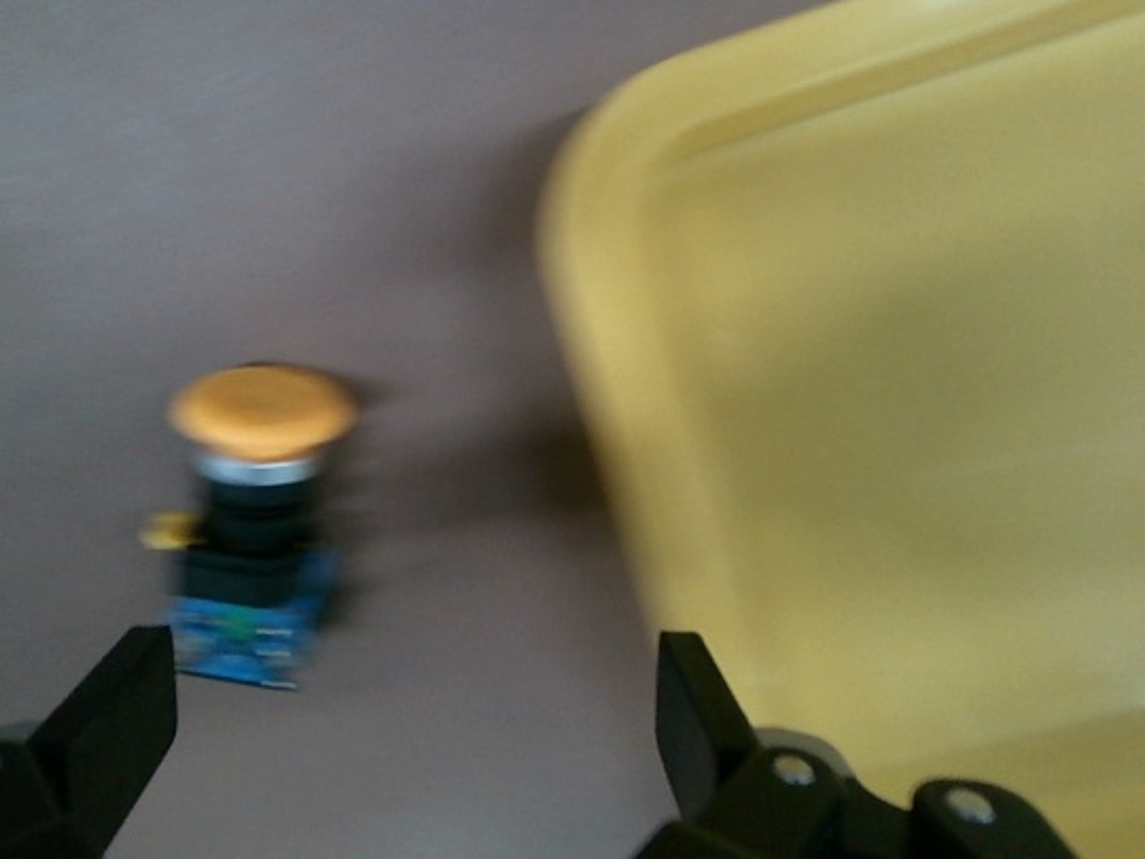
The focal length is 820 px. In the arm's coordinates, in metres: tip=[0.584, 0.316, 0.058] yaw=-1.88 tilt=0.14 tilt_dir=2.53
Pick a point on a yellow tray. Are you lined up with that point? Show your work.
Yellow tray: at (902, 372)
Where the gripper would land: (448, 509)
Error right in the picture ≈ 0.119 m
Error up in the picture ≈ 0.040 m
Picture right, in the arm's axes = (cos(yaw), sin(yaw)) = (cos(-1.88), sin(-1.88)) = (-0.304, -0.953)
Picture up, in the arm's axes = (-sin(yaw), cos(yaw)) = (0.953, -0.304)
Move = error right × picture right + error up × picture up = 0.119 × (-0.304, -0.953) + 0.040 × (0.953, -0.304) = (0.002, -0.126) m
Goal = tip + move = (0.584, 0.316) + (0.002, -0.126) = (0.586, 0.190) m
Distance to move = √(0.002² + (-0.126)²) = 0.126 m
Lined up (within 0.02 m)? 0.126 ≥ 0.02, so no
